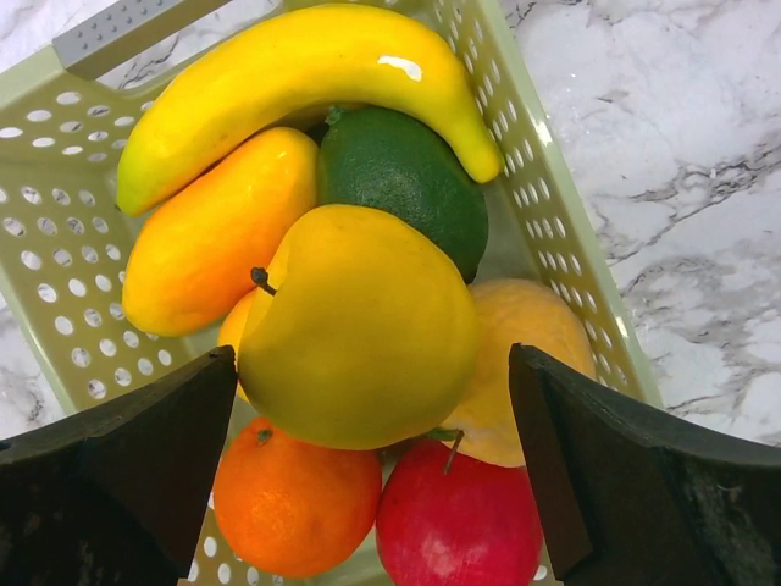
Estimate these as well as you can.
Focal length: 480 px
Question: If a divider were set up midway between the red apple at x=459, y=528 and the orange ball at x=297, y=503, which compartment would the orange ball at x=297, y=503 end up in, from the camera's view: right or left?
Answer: left

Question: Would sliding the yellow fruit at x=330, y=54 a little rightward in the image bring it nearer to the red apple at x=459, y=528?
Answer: yes

